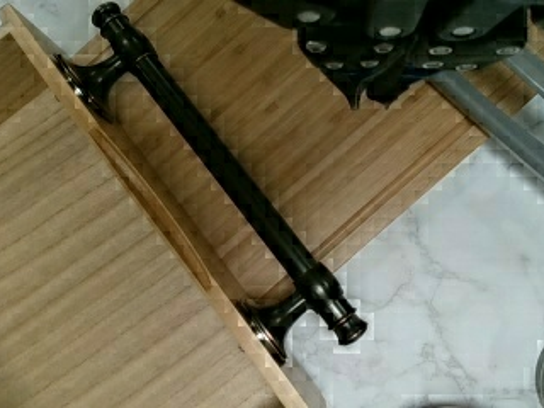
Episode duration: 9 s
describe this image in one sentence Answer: A dark metal bar handle with round flared bases rests against light wooden pieces above a white marble-patterned surface, with part of a black gripper at the top.
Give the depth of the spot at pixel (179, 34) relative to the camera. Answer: 459 millimetres.
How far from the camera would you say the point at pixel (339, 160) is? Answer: 434 millimetres.
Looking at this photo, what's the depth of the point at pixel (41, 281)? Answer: 446 millimetres.
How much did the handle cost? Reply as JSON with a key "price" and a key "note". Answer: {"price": null, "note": "can't tell the price from the photo"}
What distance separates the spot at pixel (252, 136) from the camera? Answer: 443 millimetres.
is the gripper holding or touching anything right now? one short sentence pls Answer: It doesn't appear to be holding anything.
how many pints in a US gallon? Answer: 8 pints
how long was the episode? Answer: 9 s
